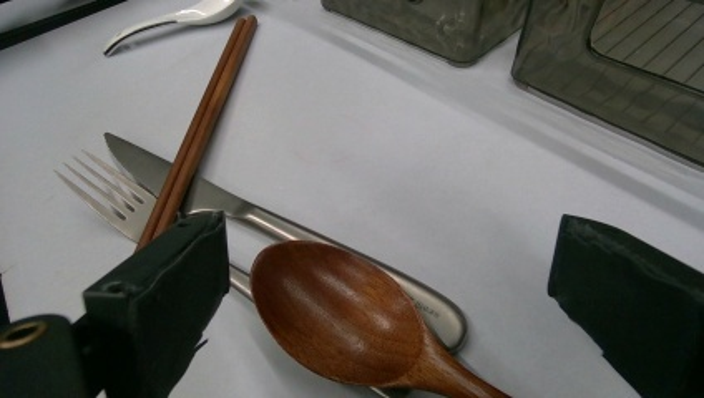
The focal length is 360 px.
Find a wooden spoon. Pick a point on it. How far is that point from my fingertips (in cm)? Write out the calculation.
Where the fingertips would meet: pixel (380, 220), depth ≈ 11.2 cm
Wooden spoon: pixel (341, 317), depth ≈ 12.1 cm
Forward = object depth - fingertip depth = 12.1 - 11.2 = 0.9 cm
Right of the fingertips ≈ -1.2 cm
Down from the fingertips ≈ 3.3 cm
Straight-line distance = √(forward² + right² + down²) = √(0.9² + (-1.2)² + 3.3²) = 3.6 cm
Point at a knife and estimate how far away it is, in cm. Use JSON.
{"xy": [148, 168], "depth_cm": 20.0}
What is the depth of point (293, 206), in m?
0.176
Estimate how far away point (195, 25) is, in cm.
31.5
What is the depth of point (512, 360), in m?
0.121
